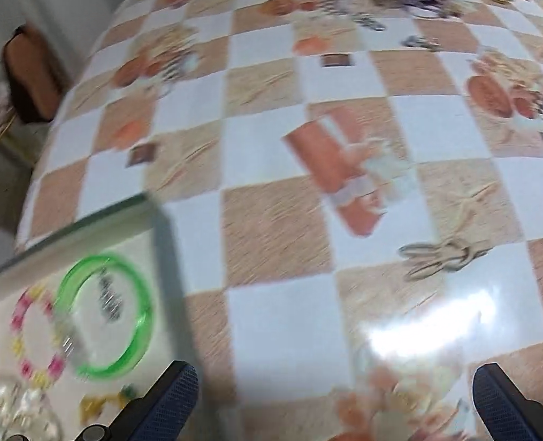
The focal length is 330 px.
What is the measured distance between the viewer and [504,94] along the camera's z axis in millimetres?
224

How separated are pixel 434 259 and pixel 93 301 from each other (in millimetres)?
218

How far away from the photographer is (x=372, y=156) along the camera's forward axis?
212 millimetres

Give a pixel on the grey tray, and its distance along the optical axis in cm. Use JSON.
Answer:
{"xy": [165, 246], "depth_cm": 20.5}

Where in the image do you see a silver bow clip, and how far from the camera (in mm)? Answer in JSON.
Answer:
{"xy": [443, 255], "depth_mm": 174}

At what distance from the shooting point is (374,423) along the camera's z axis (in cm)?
14.1

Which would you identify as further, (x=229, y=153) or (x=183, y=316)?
(x=229, y=153)

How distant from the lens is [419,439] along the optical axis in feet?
0.433

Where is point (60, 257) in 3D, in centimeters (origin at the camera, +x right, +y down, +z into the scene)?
(-15.6, 2.0, 20.4)

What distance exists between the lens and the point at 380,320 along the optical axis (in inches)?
6.50

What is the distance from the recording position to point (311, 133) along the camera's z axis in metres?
0.228

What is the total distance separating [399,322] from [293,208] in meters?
0.093

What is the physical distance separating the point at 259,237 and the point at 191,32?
0.275 metres

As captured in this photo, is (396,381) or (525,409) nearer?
(525,409)

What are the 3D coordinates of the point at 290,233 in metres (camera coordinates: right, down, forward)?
(0.011, 0.008, 0.197)

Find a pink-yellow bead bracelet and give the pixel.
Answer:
(34, 337)

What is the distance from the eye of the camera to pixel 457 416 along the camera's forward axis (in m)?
0.133

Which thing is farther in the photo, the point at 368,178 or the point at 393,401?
the point at 368,178

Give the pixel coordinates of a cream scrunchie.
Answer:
[18, 412]

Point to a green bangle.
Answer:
(109, 316)

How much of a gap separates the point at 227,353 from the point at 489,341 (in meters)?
0.150

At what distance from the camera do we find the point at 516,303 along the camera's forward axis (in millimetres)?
152
